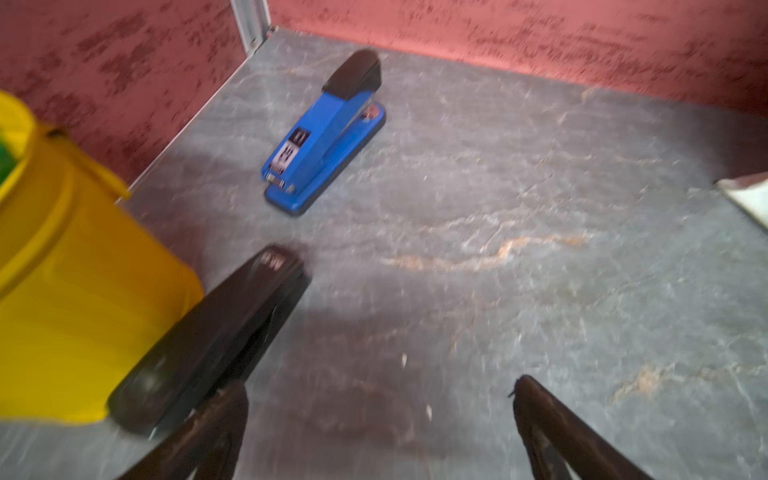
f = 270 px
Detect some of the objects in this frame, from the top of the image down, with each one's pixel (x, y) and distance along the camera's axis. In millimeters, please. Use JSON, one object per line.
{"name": "blue stapler", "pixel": [346, 115], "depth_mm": 226}
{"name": "black stapler", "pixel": [221, 340], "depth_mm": 128}

